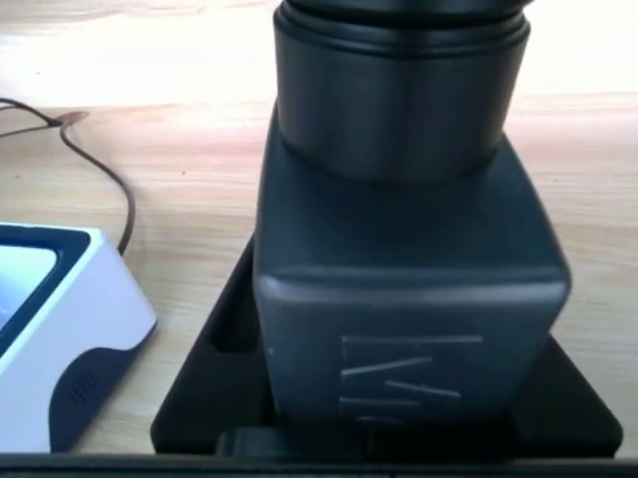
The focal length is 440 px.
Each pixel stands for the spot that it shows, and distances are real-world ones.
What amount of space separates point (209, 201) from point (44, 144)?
0.844 ft

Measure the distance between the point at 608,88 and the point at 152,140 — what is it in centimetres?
45.2

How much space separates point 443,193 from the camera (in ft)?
0.203

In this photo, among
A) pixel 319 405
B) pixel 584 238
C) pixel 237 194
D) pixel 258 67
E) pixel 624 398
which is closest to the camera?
pixel 319 405

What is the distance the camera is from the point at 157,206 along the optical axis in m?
0.350

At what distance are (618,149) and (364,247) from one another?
361 mm

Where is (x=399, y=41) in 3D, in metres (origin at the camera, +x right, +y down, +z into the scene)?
(0.009, -0.023, 0.050)

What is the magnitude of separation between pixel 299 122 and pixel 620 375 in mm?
210

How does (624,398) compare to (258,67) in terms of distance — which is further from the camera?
(258,67)

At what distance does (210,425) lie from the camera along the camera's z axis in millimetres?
69

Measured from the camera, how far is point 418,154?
0.196 ft

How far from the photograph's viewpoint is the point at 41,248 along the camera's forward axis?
0.198 m

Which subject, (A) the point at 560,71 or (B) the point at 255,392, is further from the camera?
(A) the point at 560,71

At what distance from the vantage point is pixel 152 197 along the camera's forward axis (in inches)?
14.31

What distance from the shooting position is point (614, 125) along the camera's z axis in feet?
1.161

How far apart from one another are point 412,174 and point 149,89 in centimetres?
53.6

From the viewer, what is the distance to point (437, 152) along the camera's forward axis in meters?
0.060

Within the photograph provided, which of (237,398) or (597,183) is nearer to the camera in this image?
(237,398)

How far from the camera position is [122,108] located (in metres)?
0.526

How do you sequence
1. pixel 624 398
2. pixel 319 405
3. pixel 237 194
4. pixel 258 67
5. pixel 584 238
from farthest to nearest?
pixel 258 67 → pixel 237 194 → pixel 584 238 → pixel 624 398 → pixel 319 405

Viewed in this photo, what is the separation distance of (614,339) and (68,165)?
0.465 metres

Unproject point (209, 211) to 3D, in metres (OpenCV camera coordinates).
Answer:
(-0.084, -0.021, 0.336)

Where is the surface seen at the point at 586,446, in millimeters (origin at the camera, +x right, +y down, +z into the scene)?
(42, 32, 65)
